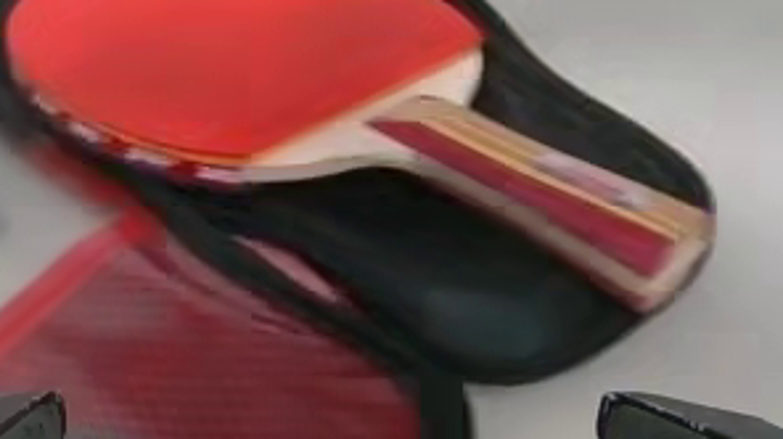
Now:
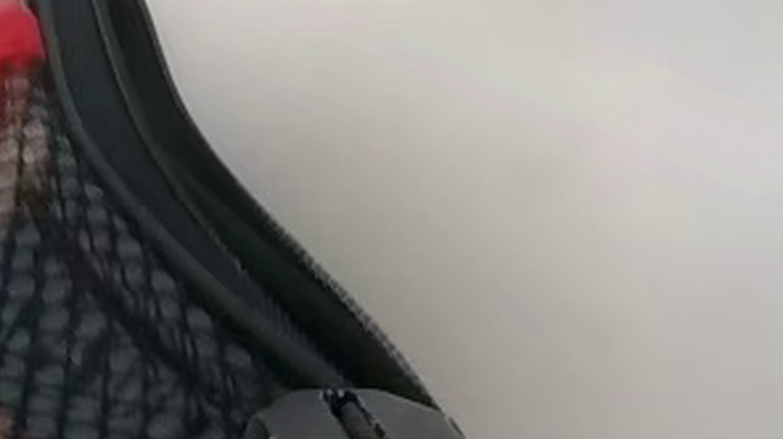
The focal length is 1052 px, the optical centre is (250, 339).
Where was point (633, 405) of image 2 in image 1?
[776, 146]
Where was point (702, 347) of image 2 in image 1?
out of view
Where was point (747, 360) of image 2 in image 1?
out of view
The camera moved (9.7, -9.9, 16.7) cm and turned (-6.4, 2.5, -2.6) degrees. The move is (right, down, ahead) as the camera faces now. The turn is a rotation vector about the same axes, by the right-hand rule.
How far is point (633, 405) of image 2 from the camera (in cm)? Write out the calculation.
Same point in image 1: (776, 146)
Lens distortion: small
Corrected for the turn = (776, 146) rotated by (6.4, -2.5, 2.6) degrees = (743, 50)
Shift in y = 50 - 405 = -355 px
Pixels from centre = 50 - 339 = -289 px
Depth = (focal length * move down - pixels from centre * move ahead) / shift = (1052 * (-9.9) - (-289) * 16.7) / (-355) = (-10414.8 - (-4826.3)) / (-355) = -5588.5 / (-355) = 15.7 cm
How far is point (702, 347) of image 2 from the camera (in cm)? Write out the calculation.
Same point in image 1: out of view, so can't triangulate
Estimated depth ~ 16.3 cm
